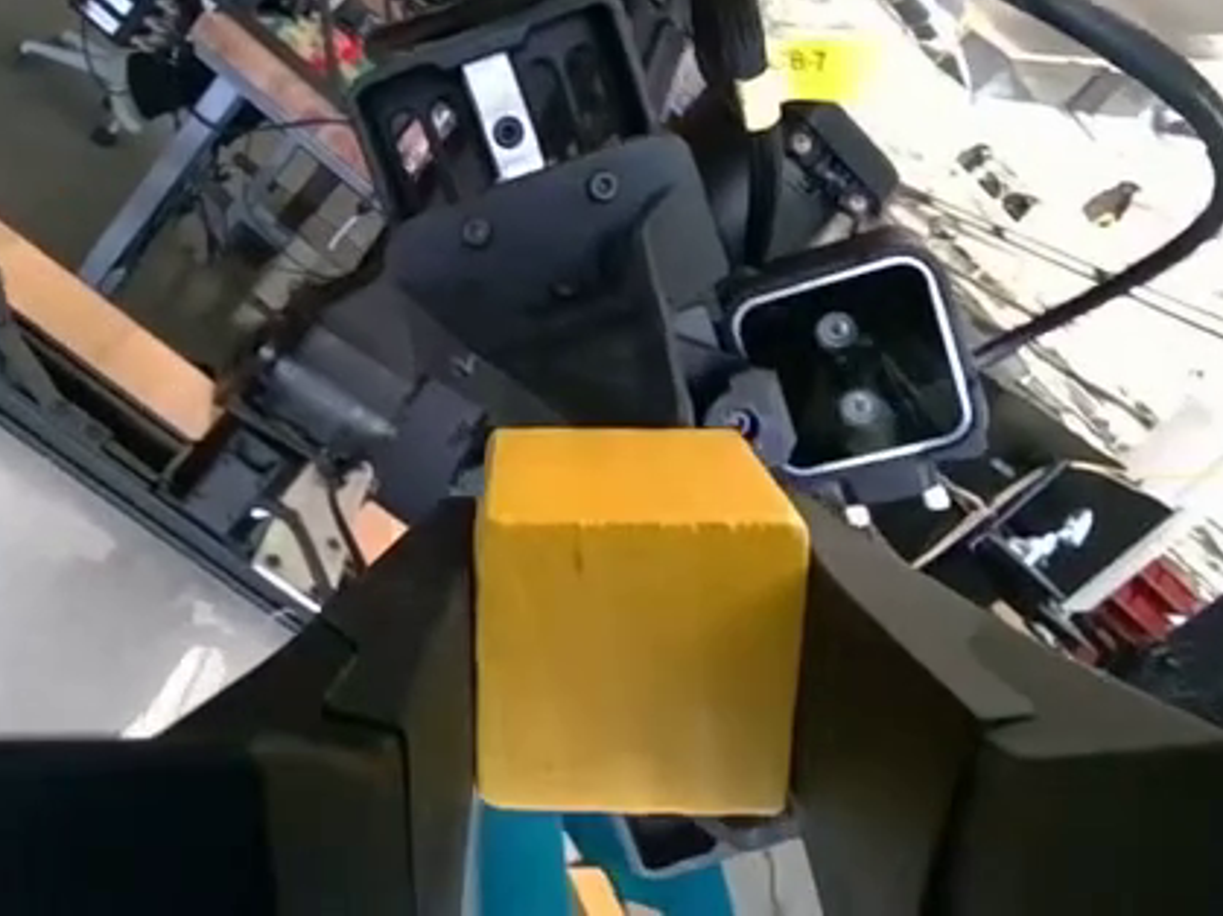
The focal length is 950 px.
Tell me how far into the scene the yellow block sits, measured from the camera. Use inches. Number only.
3.3
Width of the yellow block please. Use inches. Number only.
1.2
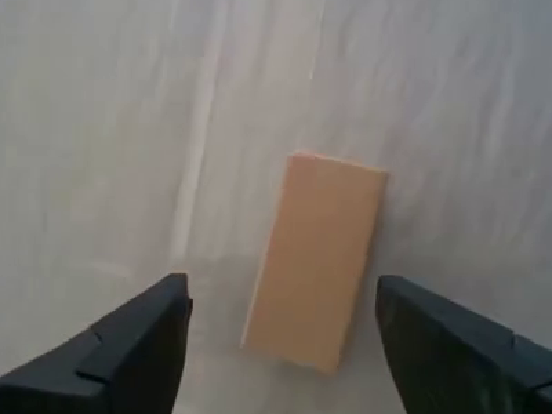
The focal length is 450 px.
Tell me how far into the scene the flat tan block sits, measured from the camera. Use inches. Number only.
5.1
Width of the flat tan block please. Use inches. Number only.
1.1
